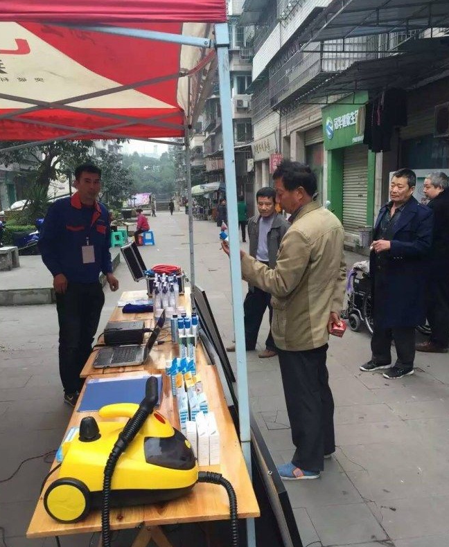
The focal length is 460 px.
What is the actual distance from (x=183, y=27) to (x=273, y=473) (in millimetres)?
2440

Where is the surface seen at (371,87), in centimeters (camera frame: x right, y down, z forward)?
(330, -417, 1034)

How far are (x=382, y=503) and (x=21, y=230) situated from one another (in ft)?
45.9

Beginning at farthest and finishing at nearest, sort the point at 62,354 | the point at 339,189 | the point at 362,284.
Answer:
the point at 339,189, the point at 362,284, the point at 62,354

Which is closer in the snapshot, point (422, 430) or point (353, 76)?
point (422, 430)

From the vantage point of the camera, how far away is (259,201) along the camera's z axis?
4776 mm

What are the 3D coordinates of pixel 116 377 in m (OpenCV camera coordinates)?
(-0.62, 0.60, 2.65)

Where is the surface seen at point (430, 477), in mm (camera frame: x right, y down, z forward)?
(1349, 1336, 3032)

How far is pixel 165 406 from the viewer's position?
2.30m

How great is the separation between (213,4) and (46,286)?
286 inches

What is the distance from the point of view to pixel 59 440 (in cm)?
359

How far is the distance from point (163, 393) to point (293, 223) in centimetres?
118

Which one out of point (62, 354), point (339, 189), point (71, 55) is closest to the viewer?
point (71, 55)

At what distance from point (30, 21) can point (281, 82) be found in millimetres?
18511

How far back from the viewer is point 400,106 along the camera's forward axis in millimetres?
9300

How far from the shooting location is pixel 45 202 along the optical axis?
16.1m

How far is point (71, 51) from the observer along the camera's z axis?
3.12 meters

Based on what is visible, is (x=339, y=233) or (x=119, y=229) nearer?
(x=339, y=233)

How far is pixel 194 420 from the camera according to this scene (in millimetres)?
1981

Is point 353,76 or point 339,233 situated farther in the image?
point 353,76

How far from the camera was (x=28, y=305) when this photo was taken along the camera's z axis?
7.94m

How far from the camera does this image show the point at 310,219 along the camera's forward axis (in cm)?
258

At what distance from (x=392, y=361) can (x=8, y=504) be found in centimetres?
388
